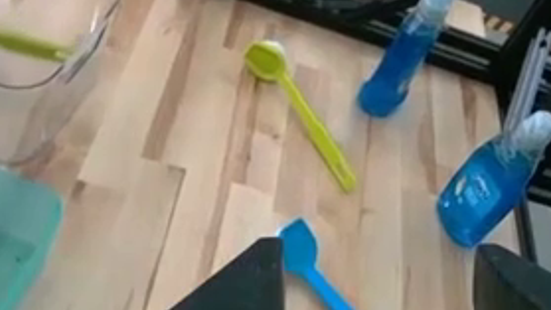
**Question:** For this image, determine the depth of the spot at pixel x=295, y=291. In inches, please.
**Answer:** Approximately 22.0 inches.

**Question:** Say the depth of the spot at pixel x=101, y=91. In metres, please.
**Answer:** Approximately 0.637 metres.

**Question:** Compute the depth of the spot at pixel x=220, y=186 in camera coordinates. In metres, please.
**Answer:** Approximately 0.607 metres.

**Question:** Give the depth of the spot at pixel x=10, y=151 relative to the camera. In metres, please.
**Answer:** Approximately 0.567 metres.

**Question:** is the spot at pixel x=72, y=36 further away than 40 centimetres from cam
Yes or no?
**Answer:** Yes.

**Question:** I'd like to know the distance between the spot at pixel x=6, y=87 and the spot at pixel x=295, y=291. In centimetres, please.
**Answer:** Approximately 32.2 centimetres.

